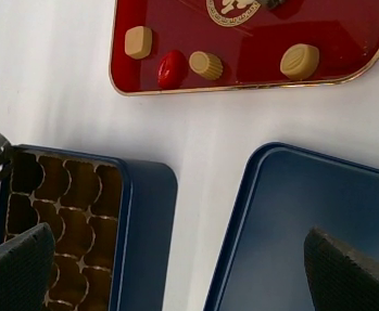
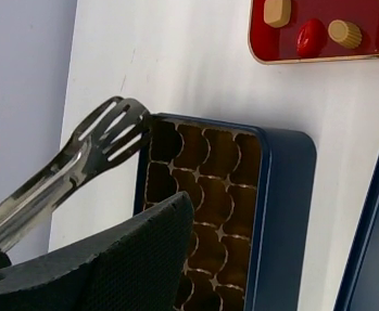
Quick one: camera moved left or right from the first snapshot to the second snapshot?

Left.

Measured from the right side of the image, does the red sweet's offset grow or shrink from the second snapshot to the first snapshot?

Grow.

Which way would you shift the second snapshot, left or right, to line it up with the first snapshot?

Left.

